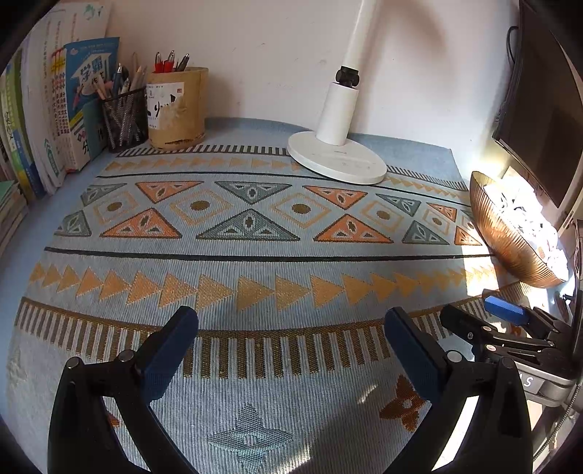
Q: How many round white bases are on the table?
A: There is one round white base on the table.
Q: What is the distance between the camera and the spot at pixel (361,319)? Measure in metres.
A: 0.146 metres.
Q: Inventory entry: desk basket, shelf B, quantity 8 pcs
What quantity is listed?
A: The listed quantity is 8 pcs.
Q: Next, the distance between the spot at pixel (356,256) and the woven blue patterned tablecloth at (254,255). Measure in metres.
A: 0.086 metres.
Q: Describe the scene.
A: A table is covered with a blue-grey cloth patterned with orange and dark triangles and stripes. Books, containers of pens and pencils, a round white base with a post, and a basket sit around its edges. Black gripper fingers reach in from the bottom of the view, and the middle of the table is clear.
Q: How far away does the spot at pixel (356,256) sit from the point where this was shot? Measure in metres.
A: 0.188 metres.
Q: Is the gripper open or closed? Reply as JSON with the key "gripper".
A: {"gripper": "open"}
